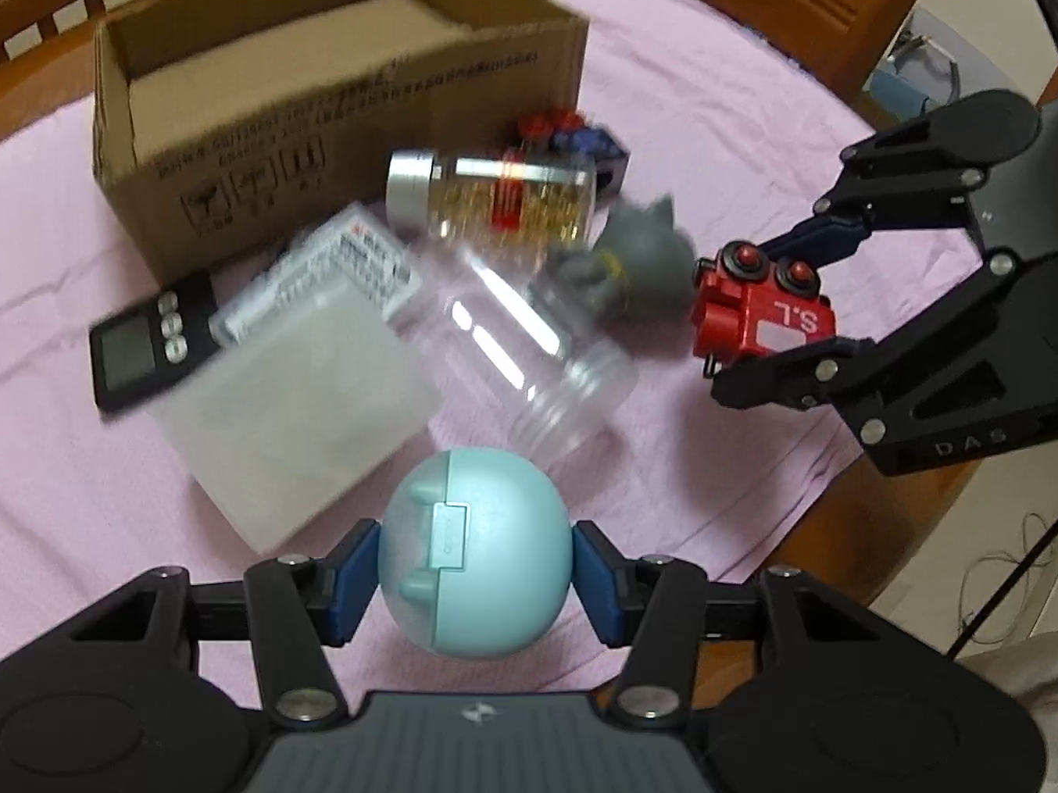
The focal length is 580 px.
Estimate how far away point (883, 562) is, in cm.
20.4
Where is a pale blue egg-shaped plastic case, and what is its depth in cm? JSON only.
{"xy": [477, 554], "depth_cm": 13.0}
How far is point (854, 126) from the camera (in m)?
0.36
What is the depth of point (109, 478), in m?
0.21
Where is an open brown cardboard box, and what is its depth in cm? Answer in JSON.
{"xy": [329, 105], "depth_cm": 22.2}
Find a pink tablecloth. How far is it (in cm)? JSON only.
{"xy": [55, 480], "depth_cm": 20.5}
